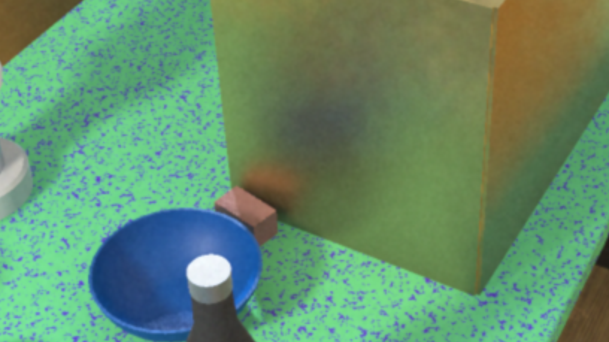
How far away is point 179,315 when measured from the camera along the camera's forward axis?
44.01 inches

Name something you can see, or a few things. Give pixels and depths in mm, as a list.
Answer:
- block [250,214]: 1175 mm

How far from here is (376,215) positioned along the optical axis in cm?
112.8

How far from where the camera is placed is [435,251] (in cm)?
111.6

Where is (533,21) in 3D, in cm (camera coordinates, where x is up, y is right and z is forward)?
(12.5, 19.2, 100.8)

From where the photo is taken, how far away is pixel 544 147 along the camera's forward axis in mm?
1165

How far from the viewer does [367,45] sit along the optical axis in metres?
1.006

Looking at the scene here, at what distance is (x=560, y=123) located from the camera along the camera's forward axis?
119.3 centimetres

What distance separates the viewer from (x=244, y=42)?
108.3 centimetres

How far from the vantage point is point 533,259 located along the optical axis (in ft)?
3.792
